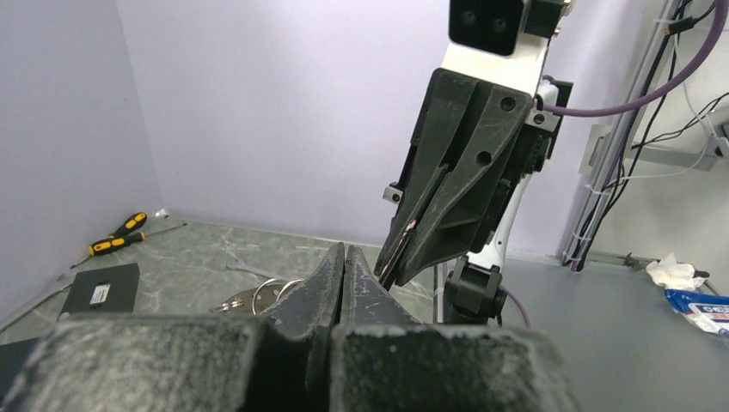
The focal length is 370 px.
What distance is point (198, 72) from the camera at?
31.3 in
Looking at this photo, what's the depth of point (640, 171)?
28.7 in
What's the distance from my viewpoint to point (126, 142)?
32.5 in
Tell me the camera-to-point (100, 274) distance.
27.0 in
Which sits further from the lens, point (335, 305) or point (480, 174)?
point (480, 174)
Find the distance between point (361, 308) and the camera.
3.3 in
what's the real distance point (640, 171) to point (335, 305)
33.7 in
